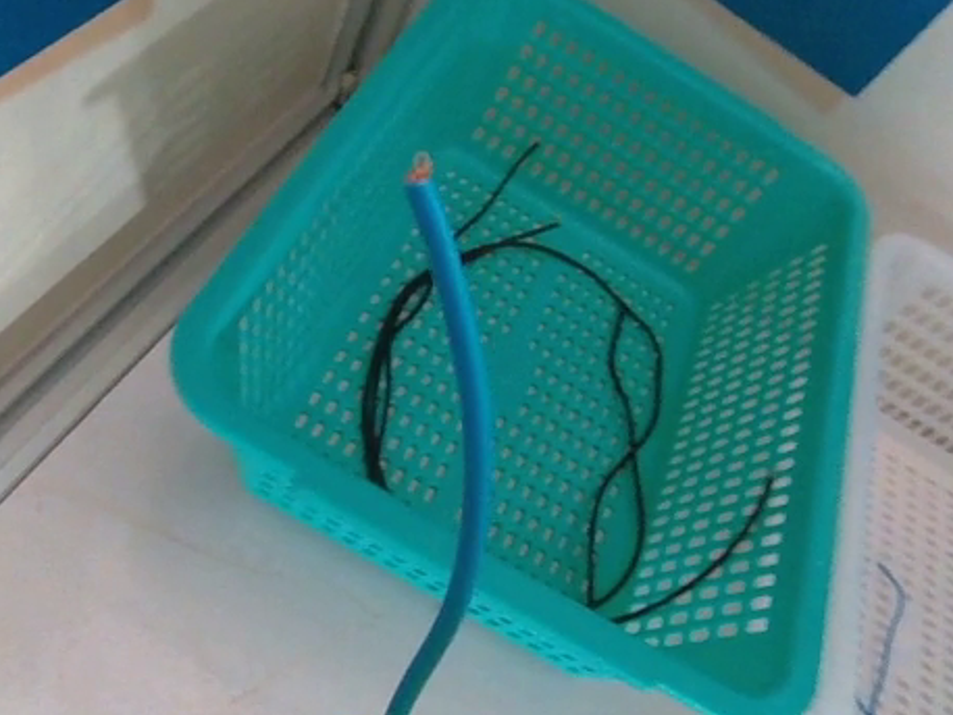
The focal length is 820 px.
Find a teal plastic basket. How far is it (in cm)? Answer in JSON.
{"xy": [323, 464], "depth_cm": 27.4}
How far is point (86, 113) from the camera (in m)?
0.333
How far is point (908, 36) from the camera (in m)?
0.424
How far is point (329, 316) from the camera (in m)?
0.421
